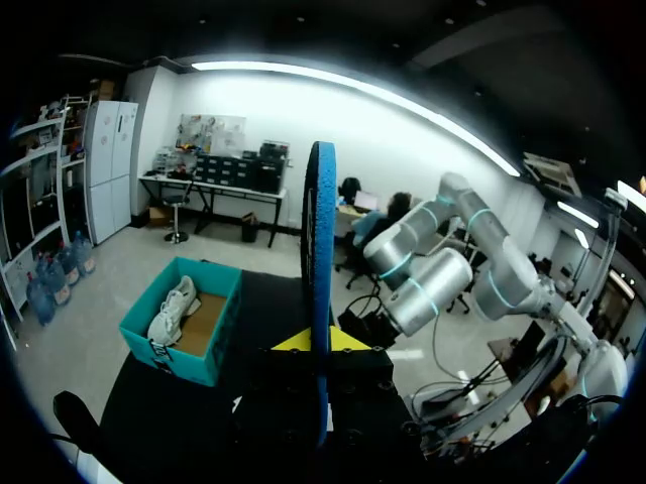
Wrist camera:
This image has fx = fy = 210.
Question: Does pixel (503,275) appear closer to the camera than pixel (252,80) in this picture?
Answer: yes

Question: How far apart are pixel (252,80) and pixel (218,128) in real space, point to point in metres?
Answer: About 0.90 m.

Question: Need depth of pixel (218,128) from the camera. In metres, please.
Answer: The camera is 2.52 m from pixel (218,128).

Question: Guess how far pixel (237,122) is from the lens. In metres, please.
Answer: Somewhere near 2.53 m.

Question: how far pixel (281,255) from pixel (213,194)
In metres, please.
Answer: Estimated: 1.54 m.

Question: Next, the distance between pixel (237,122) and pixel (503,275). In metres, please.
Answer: About 3.31 m.

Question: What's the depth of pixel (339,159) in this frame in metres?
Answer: It's roughly 2.89 m from the lens.

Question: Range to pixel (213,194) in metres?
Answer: It's roughly 2.98 m from the lens.

